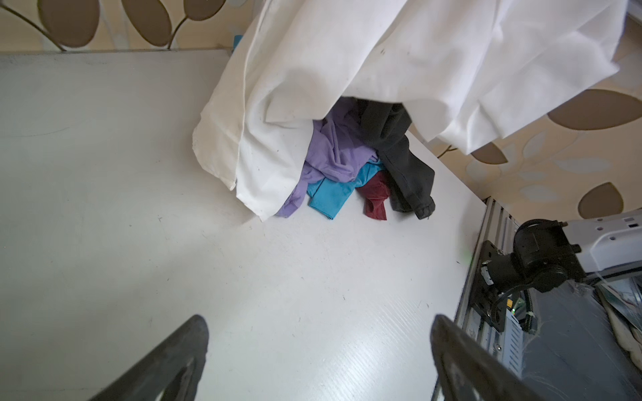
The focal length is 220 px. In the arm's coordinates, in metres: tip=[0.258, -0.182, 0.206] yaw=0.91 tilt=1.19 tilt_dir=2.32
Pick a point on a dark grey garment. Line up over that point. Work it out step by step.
Dark grey garment: at (411, 169)
Going straight down, the gripper lands at: (248, 370)
Offset right in the image ≈ 0.252 m
Offset up in the image ≈ 0.309 m
Image right, in the arm's axes = (cos(yaw), sin(yaw)) = (cos(0.91), sin(0.91)) = (0.614, 0.790)
Image up, in the arm's axes = (-sin(yaw), cos(yaw)) = (-0.790, 0.614)
Move = offset right × image right + offset up × image up = 0.252 × (0.614, 0.790) + 0.309 × (-0.790, 0.614) = (-0.089, 0.389) m
New position = tip + move = (0.258, -0.182) + (-0.089, 0.389) = (0.169, 0.207) m
Distance to move = √((-0.089)² + 0.389²) = 0.399 m
Lined up before the move (within 0.02 m)? 0.399 ≥ 0.02, so no
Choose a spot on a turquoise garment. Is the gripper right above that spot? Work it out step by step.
Turquoise garment: at (328, 192)
Going straight down, the gripper lands at: (248, 370)
Offset right in the image ≈ 0.091 m
Offset up in the image ≈ 0.240 m
Image right, in the arm's axes = (cos(yaw), sin(yaw)) = (cos(0.91), sin(0.91)) = (0.614, 0.790)
Image up, in the arm's axes = (-sin(yaw), cos(yaw)) = (-0.790, 0.614)
Move = offset right × image right + offset up × image up = 0.091 × (0.614, 0.790) + 0.240 × (-0.790, 0.614) = (-0.134, 0.219) m
New position = tip + move = (0.258, -0.182) + (-0.134, 0.219) = (0.124, 0.037) m
Distance to move = √((-0.134)² + 0.219²) = 0.257 m
Lined up (within 0.02 m)? 0.257 ≥ 0.02, so no
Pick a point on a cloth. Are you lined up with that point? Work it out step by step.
Cloth: at (375, 191)
Going straight down, the gripper lands at: (248, 370)
Offset right in the image ≈ 0.191 m
Offset up in the image ≈ 0.271 m
Image right, in the arm's axes = (cos(yaw), sin(yaw)) = (cos(0.91), sin(0.91)) = (0.614, 0.790)
Image up, in the arm's axes = (-sin(yaw), cos(yaw)) = (-0.790, 0.614)
Move = offset right × image right + offset up × image up = 0.191 × (0.614, 0.790) + 0.271 × (-0.790, 0.614) = (-0.097, 0.317) m
New position = tip + move = (0.258, -0.182) + (-0.097, 0.317) = (0.161, 0.135) m
Distance to move = √((-0.097)² + 0.317²) = 0.332 m
Lined up (within 0.02 m)? 0.332 ≥ 0.02, so no
